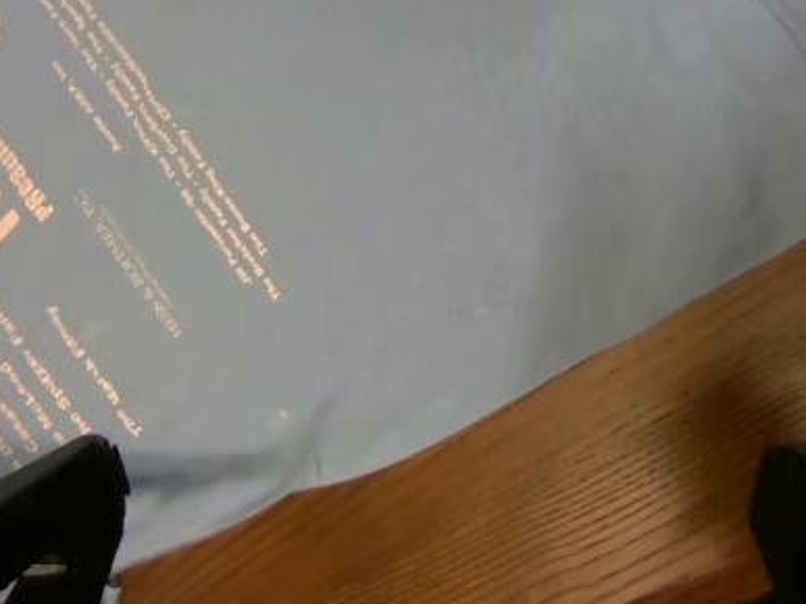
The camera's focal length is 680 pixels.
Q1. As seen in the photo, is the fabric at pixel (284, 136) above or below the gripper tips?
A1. above

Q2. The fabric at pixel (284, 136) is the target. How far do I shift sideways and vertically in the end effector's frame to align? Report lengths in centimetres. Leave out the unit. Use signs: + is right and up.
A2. -7.3, -2.1

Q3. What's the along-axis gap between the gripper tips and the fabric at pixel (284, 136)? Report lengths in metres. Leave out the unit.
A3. 0.230

